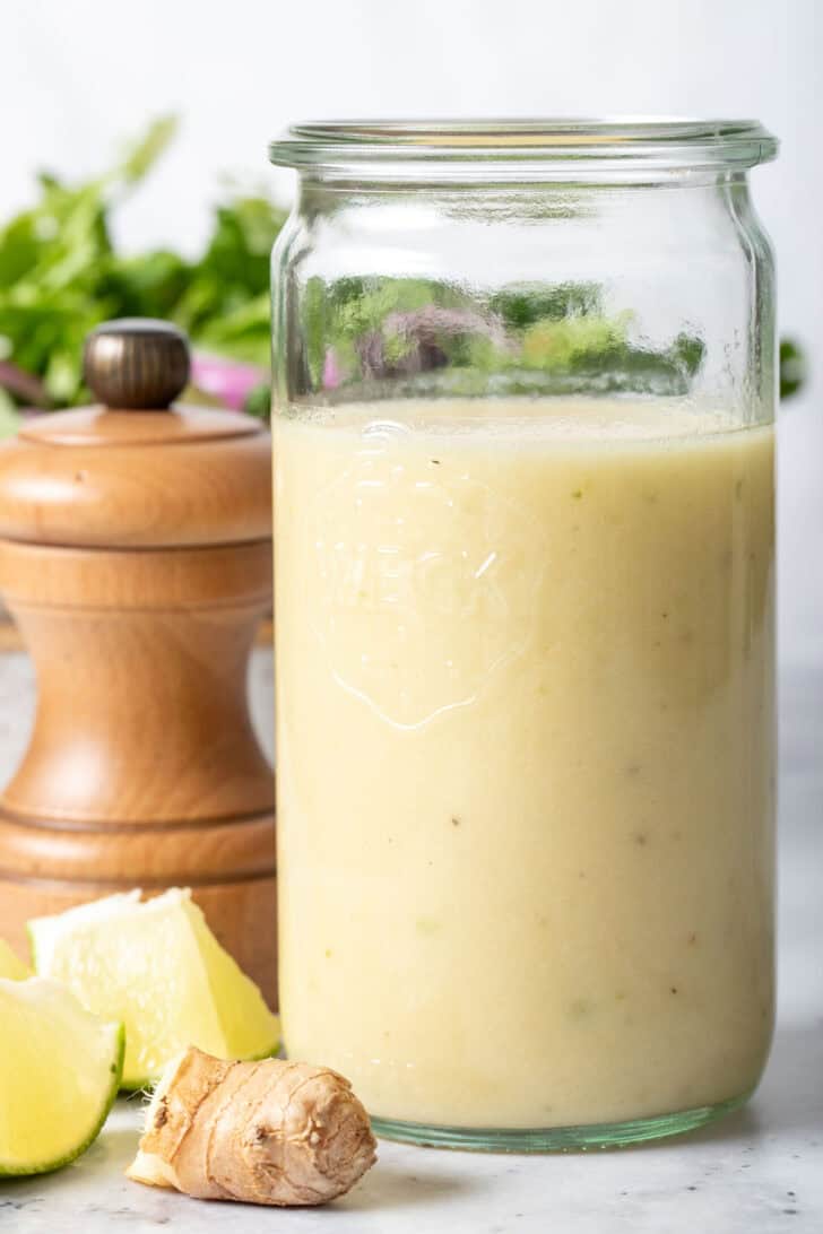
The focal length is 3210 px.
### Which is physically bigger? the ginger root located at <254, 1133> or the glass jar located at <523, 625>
glass jar

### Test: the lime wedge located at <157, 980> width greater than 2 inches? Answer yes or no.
no

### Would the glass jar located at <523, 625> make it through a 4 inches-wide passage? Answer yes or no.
yes

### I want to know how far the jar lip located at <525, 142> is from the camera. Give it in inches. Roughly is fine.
16

